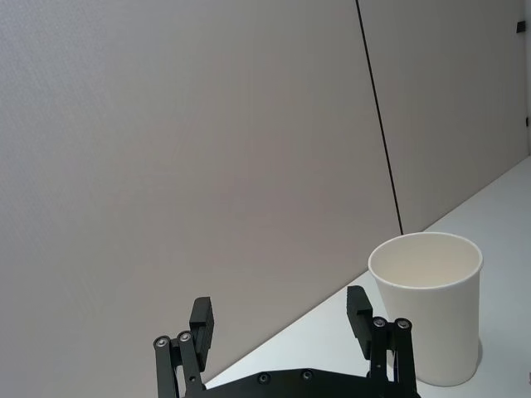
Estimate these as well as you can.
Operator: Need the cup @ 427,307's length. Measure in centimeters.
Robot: 13.1 cm.
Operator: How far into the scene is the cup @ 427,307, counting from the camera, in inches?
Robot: 9.6 in.
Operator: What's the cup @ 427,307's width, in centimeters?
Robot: 7.2 cm.
